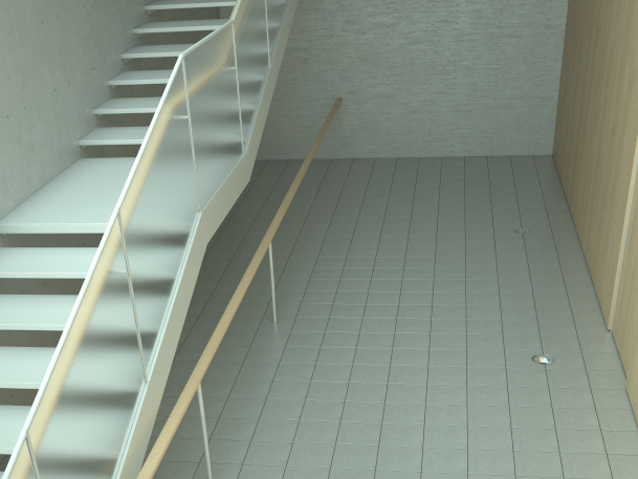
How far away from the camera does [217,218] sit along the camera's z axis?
6840 millimetres

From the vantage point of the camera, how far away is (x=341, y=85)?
539 inches

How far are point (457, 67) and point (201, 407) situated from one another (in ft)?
28.5

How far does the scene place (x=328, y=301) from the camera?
9.03 metres

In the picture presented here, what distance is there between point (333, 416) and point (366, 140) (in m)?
7.55

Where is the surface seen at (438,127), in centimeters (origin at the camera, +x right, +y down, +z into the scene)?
(170, -153, 1371)

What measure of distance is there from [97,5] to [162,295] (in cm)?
430

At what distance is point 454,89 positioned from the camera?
44.3 ft

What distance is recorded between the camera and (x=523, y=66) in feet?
43.6

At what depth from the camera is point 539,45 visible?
13.2 m

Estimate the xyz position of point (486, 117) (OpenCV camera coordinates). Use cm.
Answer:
(236, -163, 1358)

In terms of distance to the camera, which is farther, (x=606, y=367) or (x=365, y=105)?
(x=365, y=105)

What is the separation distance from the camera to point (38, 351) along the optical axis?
18.5 feet

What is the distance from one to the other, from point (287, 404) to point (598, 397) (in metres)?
2.45

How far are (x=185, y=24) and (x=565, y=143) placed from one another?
515 centimetres

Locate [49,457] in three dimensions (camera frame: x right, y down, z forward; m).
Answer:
(-1.19, 0.94, 3.80)

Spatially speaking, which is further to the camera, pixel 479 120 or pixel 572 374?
pixel 479 120

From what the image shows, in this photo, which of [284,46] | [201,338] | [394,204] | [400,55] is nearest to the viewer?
[201,338]

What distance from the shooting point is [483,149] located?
1373cm

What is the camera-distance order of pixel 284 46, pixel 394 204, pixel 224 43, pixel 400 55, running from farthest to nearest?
pixel 400 55
pixel 394 204
pixel 284 46
pixel 224 43

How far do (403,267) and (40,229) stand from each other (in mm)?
4351

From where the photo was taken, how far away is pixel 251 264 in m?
7.66

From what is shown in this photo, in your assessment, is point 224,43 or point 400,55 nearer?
point 224,43
